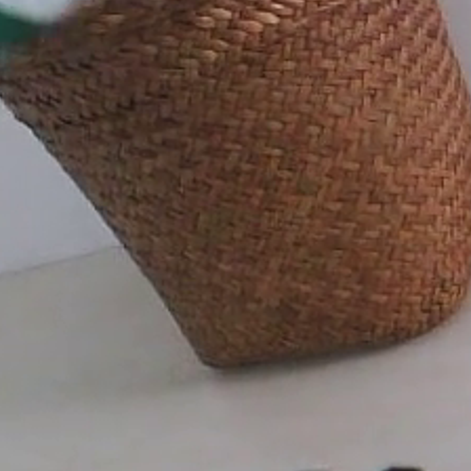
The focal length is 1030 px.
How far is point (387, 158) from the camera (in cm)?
49.2
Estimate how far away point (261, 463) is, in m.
0.513
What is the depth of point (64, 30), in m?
0.414
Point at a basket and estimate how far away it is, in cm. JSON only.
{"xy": [259, 112], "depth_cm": 45.6}
